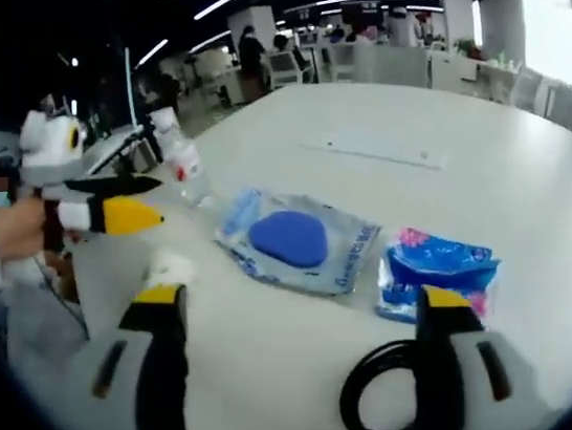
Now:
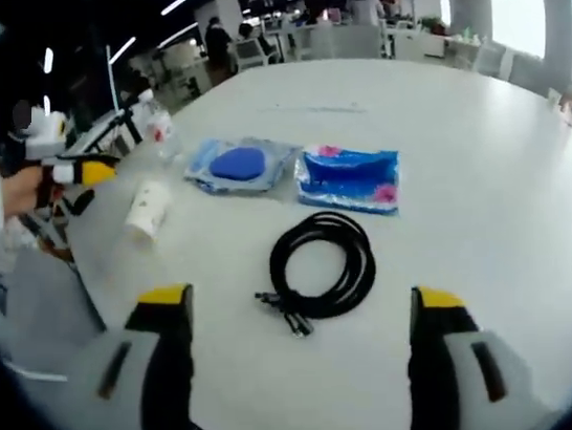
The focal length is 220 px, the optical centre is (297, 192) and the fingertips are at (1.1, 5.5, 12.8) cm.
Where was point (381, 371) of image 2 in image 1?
out of view
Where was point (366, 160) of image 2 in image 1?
[463, 266]
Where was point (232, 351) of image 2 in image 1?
out of view
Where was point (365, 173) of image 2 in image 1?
[459, 280]
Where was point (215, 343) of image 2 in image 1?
out of view
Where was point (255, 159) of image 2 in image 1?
[313, 235]
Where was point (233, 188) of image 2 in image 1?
[285, 279]
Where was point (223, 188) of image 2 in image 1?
[271, 276]
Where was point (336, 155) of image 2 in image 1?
[421, 245]
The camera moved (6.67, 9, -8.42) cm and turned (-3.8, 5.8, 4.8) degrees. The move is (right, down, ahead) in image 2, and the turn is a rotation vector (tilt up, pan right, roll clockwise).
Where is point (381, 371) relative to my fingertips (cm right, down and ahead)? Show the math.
In image 1: out of view, so can't triangulate
Depth by eye ~ 12.6 cm
Right of the camera ~ 6.9 cm
Down from the camera ~ 14.7 cm
Offset = (right, down, depth) - fingertips = (6.9, 14.7, 12.6) - (1.1, 5.5, 12.8) = (5.8, 9.2, -0.2) cm
If I closed now, would that point be between the fingertips? no
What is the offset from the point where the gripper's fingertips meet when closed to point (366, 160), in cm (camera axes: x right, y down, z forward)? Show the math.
In image 1: (463, 266)
Lens distortion: too large to triangulate
Depth by eye ~ 26.7 cm
Right of the camera ~ 8.7 cm
Down from the camera ~ -4.0 cm
Offset = (right, down, depth) - fingertips = (8.7, -4.0, 26.7) - (1.1, 5.5, 12.8) = (7.6, -9.5, 13.9) cm
If I closed now, would that point be between the fingertips? no
